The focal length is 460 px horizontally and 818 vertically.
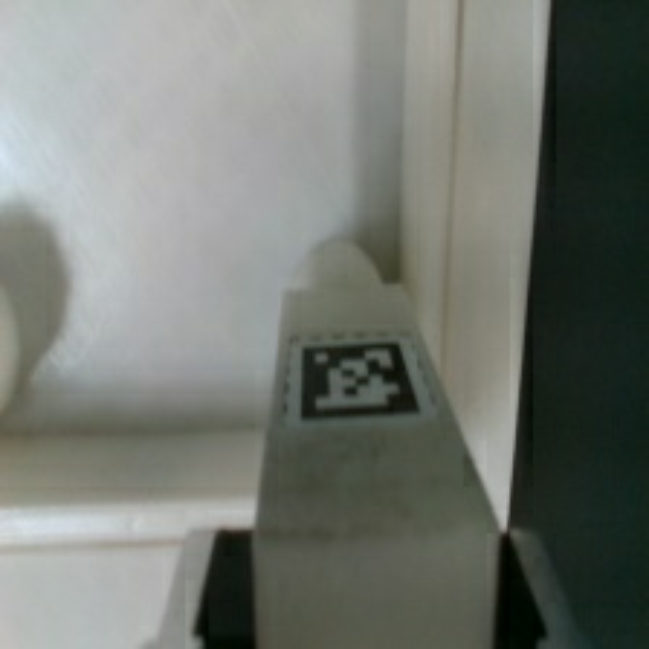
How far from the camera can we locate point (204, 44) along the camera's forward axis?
5.07 inches

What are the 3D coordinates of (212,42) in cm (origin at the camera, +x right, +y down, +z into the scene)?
(-3.3, -4.4, 12.9)

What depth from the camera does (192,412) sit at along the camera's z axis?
5.80 inches

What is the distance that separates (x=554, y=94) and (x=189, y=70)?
0.354ft

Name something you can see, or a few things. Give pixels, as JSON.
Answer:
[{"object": "leg", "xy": [366, 436]}]

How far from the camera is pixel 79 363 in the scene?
143 millimetres

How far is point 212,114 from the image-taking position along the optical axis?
5.21 inches

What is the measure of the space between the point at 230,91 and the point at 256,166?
1.4cm

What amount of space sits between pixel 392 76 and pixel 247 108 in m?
0.042

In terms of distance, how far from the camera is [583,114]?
0.461ft

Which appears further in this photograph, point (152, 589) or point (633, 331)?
point (633, 331)

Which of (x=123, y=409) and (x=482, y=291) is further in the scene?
(x=123, y=409)

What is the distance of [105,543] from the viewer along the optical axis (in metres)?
0.126

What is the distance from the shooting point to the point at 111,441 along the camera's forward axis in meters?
0.145

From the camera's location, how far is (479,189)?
11.5 cm

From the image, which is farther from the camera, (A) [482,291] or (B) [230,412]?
(B) [230,412]

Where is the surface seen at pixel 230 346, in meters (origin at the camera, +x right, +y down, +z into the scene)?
(-0.031, 0.005, 0.144)
